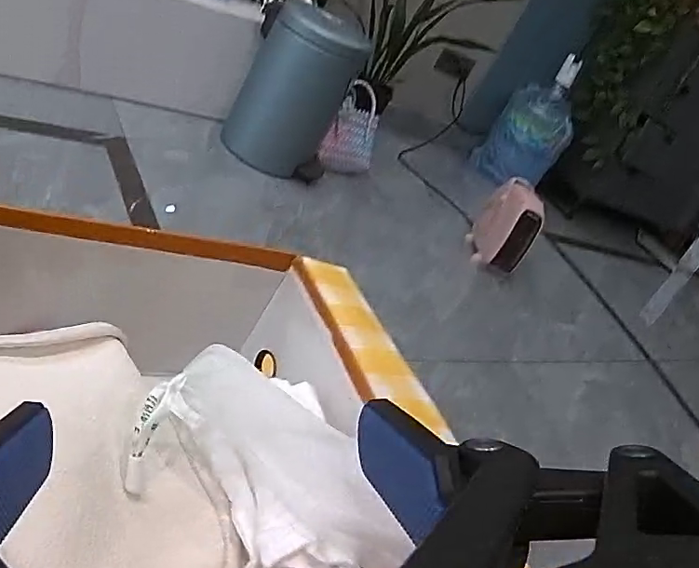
> What's the depth of the surface at x=291, y=202 in this frame, in m? Tell me briefly.
1.72 meters, roughly.
> How far does the camera sit from the surface at x=436, y=362, in m? Answer in a sentence.
The camera is 1.49 meters from the surface at x=436, y=362.
> How much further from the lens than the surface at x=294, y=218 is the surface at x=352, y=17, in m? Tell me briefly.
0.45 meters more distance.
